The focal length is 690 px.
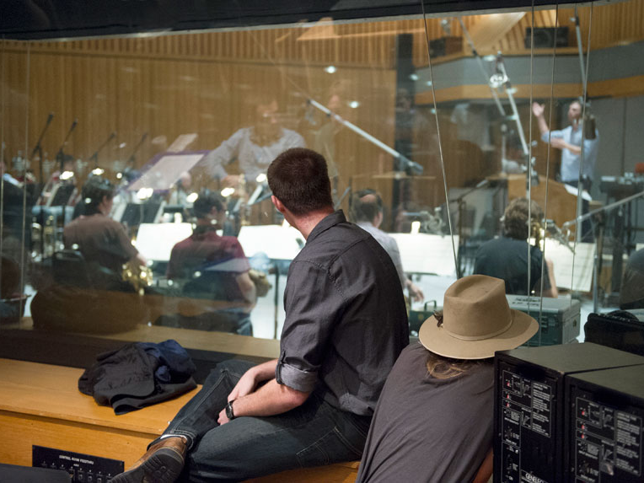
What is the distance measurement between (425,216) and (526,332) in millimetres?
1819

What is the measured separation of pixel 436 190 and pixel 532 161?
0.56m

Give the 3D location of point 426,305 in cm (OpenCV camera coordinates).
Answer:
(58, 35, 376)

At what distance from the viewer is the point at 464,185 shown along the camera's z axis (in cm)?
360

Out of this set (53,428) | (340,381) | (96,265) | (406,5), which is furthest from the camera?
(96,265)

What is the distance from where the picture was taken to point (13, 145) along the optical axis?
4.28 meters

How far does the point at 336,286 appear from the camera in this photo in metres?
2.15

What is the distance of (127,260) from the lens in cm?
418

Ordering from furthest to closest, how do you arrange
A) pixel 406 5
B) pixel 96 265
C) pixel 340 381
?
pixel 96 265 → pixel 406 5 → pixel 340 381

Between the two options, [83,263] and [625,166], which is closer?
[625,166]

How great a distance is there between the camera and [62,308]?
4.29 m

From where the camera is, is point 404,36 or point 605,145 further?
point 404,36

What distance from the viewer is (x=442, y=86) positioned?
3.63m

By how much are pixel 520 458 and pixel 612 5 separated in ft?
7.09

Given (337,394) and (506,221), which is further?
(506,221)

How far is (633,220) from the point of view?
3.00 metres

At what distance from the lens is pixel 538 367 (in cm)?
167

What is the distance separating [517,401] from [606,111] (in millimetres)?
1789

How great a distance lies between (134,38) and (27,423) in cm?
225

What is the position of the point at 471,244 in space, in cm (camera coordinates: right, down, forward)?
(79, 2, 361)

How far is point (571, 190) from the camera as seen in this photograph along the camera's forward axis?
3.15m

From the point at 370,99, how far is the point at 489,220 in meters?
0.95

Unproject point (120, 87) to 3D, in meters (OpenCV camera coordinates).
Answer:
(-1.21, -0.93, 4.16)
